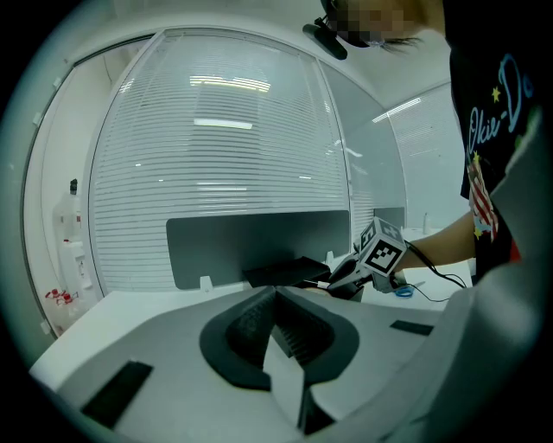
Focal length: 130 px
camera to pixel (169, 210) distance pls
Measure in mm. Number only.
374
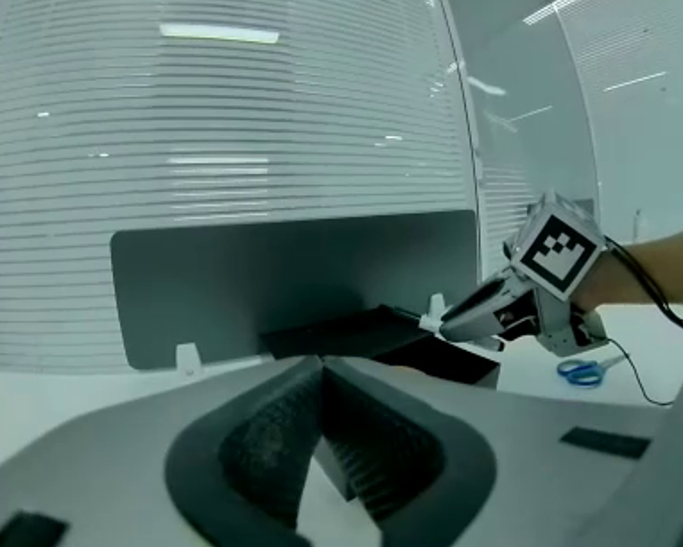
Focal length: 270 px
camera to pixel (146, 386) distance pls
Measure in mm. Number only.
394
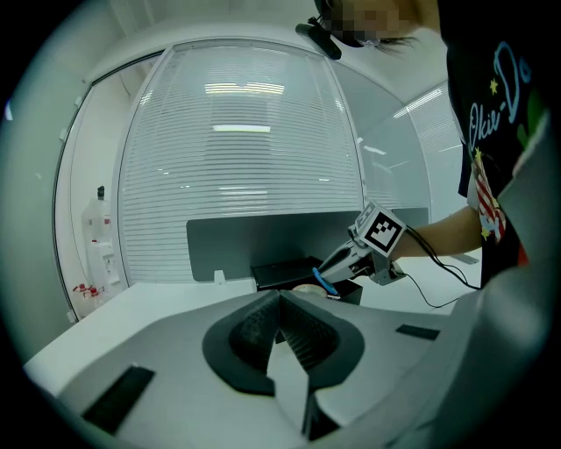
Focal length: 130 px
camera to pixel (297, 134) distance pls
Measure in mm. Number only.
573
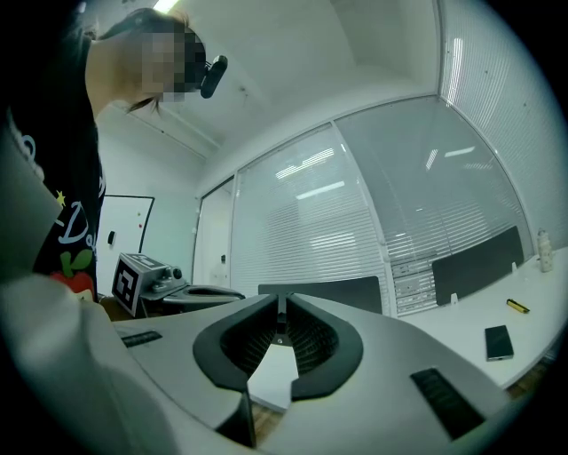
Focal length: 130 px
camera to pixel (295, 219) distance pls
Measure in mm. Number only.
1004
